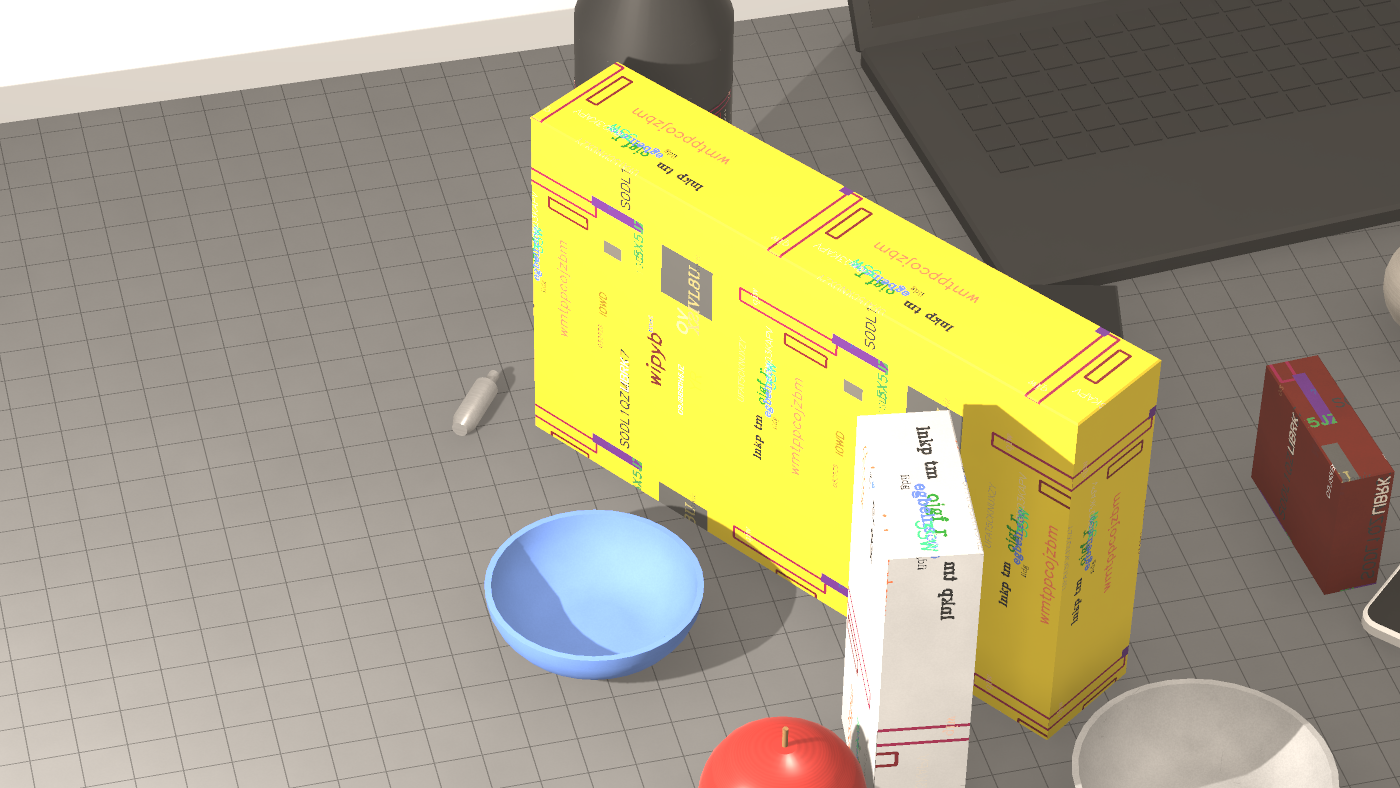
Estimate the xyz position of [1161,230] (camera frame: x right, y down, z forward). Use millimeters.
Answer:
(236, -84, 2124)

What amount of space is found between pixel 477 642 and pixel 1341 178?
553 millimetres

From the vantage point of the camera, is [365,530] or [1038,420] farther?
[365,530]

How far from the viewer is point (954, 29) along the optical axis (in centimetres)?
225.3

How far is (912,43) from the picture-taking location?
224.4 cm

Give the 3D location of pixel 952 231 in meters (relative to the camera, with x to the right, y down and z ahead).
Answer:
(0.130, -0.084, 2.140)

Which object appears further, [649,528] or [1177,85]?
[1177,85]

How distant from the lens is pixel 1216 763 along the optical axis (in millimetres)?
1848

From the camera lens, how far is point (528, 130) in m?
2.200

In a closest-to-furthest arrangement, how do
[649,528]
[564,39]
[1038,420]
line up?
[1038,420]
[649,528]
[564,39]

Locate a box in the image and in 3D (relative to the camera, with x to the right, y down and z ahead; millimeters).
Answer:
(809, 327), at (48, -29, 1832)

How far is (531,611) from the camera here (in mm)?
1912

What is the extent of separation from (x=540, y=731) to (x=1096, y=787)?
250mm

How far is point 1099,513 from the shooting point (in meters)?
1.795

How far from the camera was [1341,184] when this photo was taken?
2.155m

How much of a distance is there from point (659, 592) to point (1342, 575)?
318 mm

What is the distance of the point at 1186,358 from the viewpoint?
206.6cm

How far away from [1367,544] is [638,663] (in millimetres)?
347
